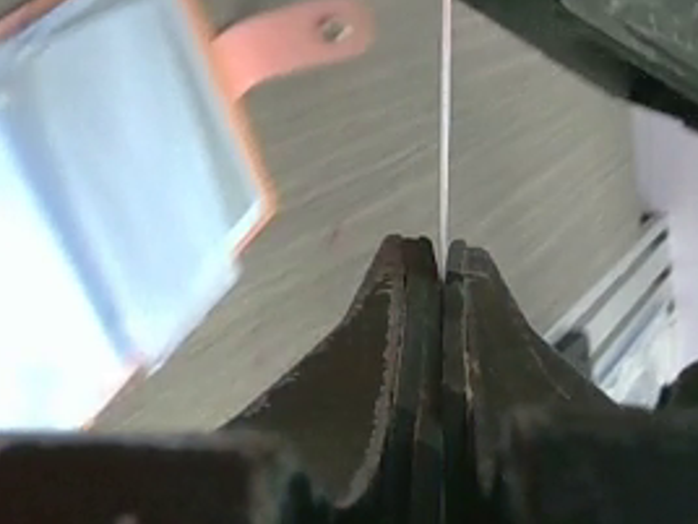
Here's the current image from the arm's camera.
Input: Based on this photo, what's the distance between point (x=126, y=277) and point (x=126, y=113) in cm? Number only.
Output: 4.5
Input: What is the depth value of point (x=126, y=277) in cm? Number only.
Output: 29.2
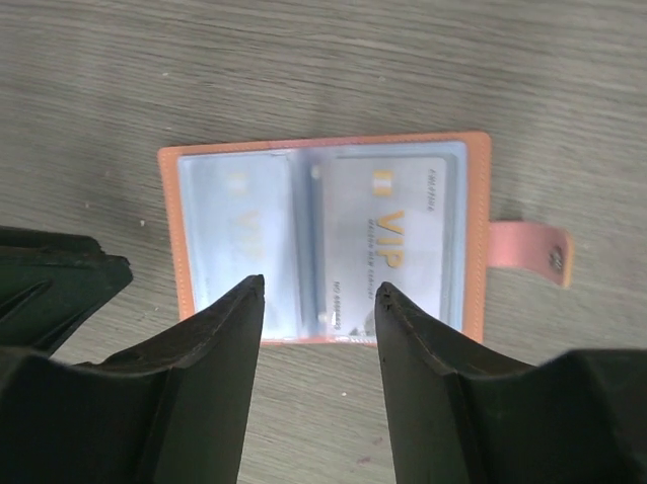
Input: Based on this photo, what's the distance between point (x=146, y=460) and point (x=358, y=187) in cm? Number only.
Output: 14.4
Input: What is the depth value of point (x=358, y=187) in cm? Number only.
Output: 18.5
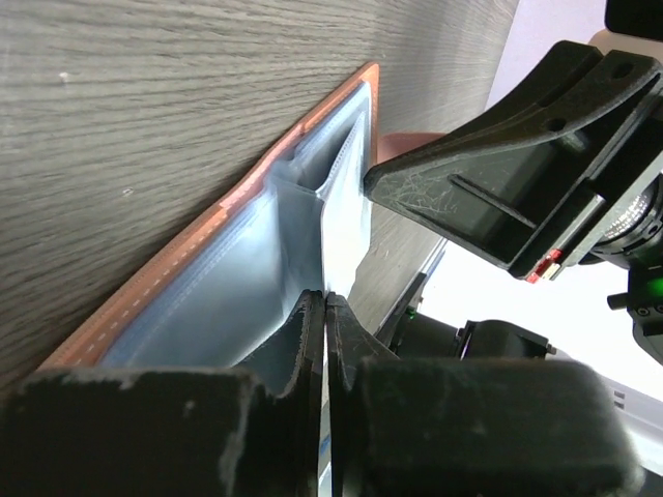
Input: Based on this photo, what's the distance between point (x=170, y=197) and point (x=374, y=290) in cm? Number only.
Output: 23.7
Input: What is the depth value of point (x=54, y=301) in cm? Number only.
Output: 7.3
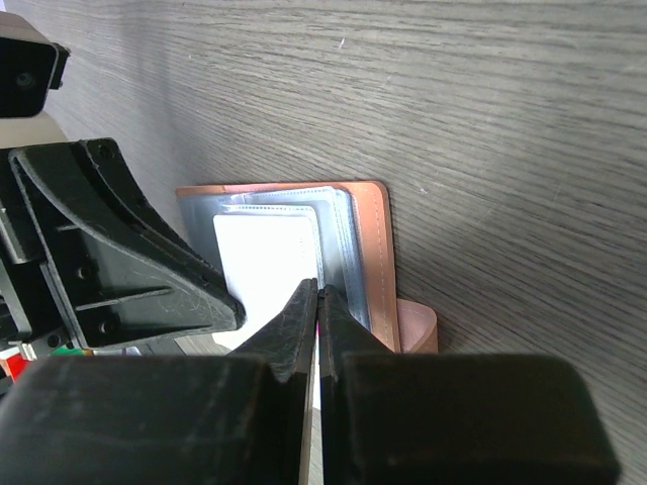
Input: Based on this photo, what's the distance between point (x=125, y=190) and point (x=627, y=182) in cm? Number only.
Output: 20.2
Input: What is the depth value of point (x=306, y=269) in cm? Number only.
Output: 15.9
